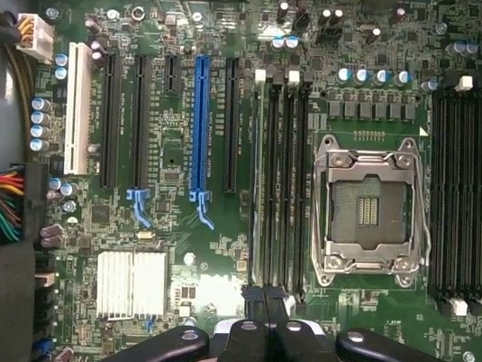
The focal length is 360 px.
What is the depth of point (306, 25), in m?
0.241
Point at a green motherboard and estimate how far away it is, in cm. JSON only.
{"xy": [289, 105], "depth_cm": 24.2}
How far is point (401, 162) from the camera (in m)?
0.240
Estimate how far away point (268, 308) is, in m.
0.121
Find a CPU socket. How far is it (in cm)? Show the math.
Location: (369, 229)
Edges: (370, 273), (371, 150)
Apparent size = √((371 - 370)² + (273 - 150)²) = 123 px
True size ≈ 8.3 cm
Depth = focal length · true size / apparent size = 360 · 8.3 / 123 = 24.3 cm
